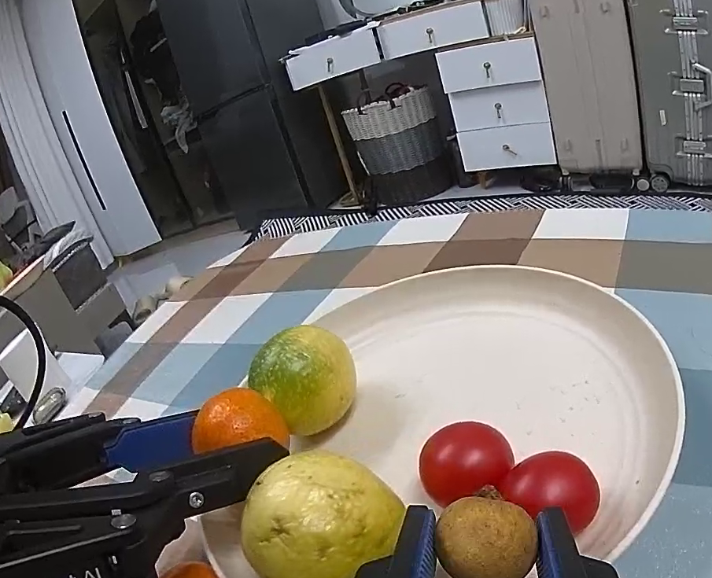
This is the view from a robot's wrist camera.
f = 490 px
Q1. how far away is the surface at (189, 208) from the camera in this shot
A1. Depth: 2.70 m.

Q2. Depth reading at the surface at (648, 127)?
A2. The depth is 1.29 m.

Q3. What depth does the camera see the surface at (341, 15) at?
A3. The depth is 1.98 m.

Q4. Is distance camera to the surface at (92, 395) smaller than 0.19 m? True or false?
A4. false

